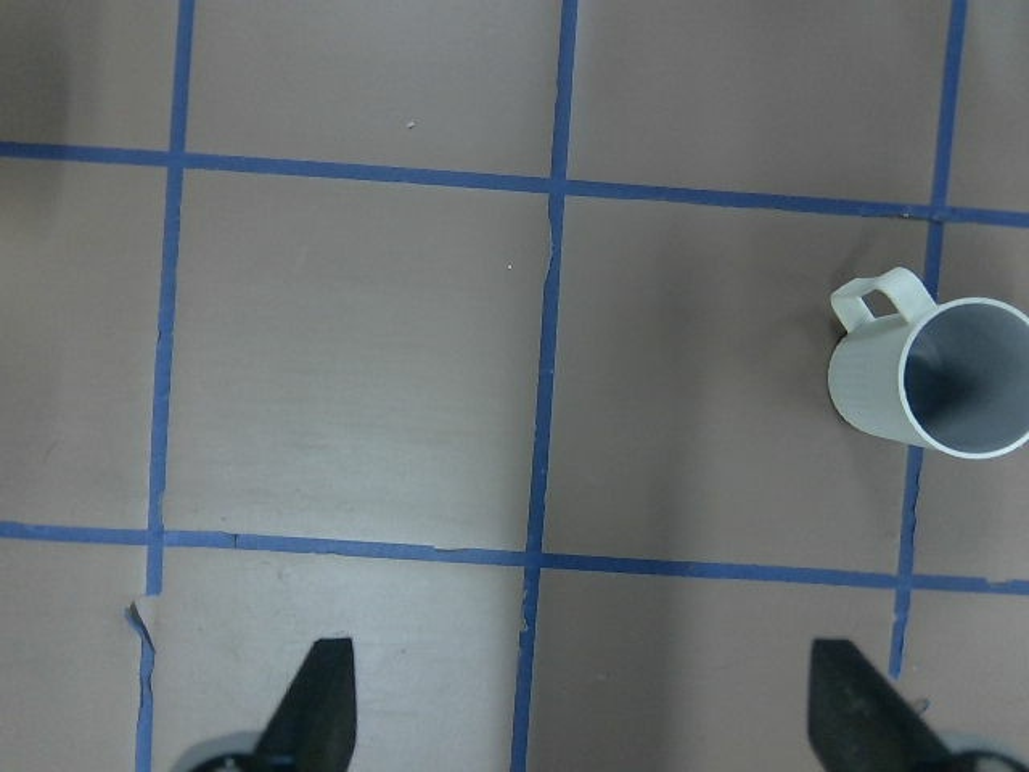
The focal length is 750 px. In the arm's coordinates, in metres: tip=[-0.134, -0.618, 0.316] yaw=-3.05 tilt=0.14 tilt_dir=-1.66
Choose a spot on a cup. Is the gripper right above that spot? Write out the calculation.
Cup: at (930, 377)
Going straight down, the gripper lands at: (531, 490)
Error right in the image ≈ 0.256 m
Error up in the image ≈ 0.067 m
Image right, in the arm's axes = (cos(yaw), sin(yaw)) = (cos(-3.05), sin(-3.05)) = (-0.996, -0.091)
Image up, in the arm's axes = (-sin(yaw), cos(yaw)) = (0.091, -0.996)
Move = error right * image right + error up * image up = 0.256 * (-0.996, -0.091) + 0.067 * (0.091, -0.996) = (-0.249, -0.090) m
New position = tip + move = (-0.134, -0.618) + (-0.249, -0.090) = (-0.383, -0.708) m
Length of the move = sqrt((-0.249)^2 + (-0.090)^2) = 0.265 m
Lined up (within 0.02 m)? 0.265 >= 0.02, so no
